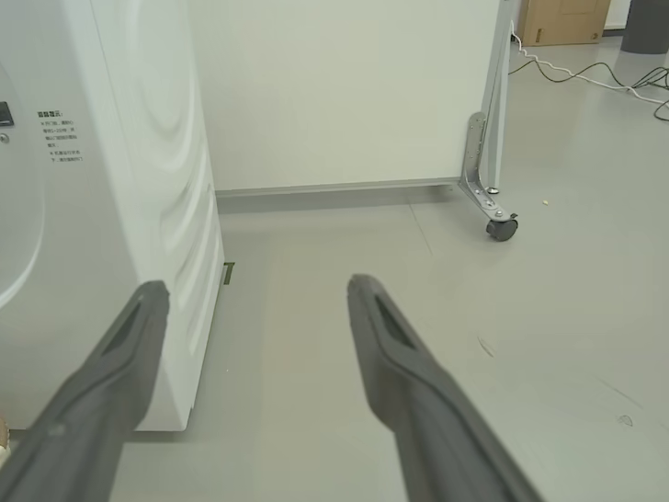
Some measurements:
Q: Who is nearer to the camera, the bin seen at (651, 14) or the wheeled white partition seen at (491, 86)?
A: The wheeled white partition is closer to the camera.
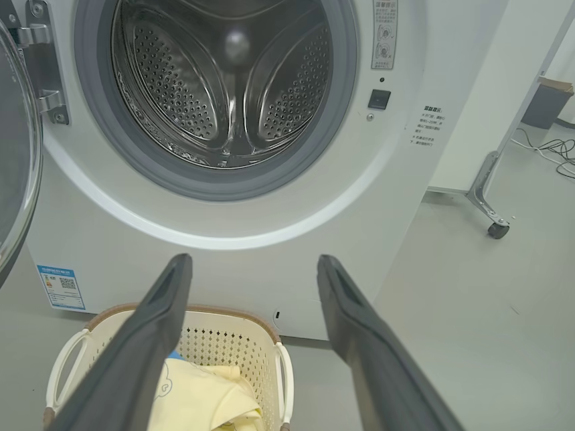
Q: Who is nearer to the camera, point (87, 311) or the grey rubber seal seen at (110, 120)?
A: The grey rubber seal seen at (110, 120) is closer to the camera.
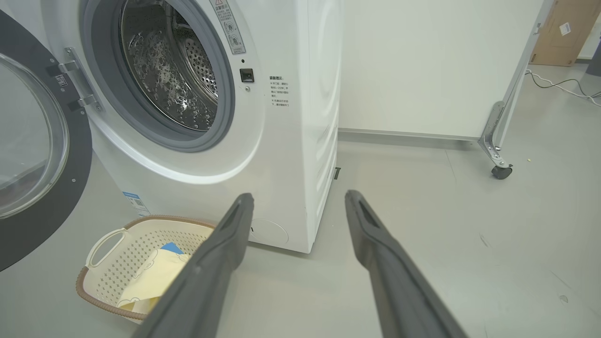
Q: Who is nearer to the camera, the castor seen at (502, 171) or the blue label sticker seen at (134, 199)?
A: The blue label sticker is closer to the camera.
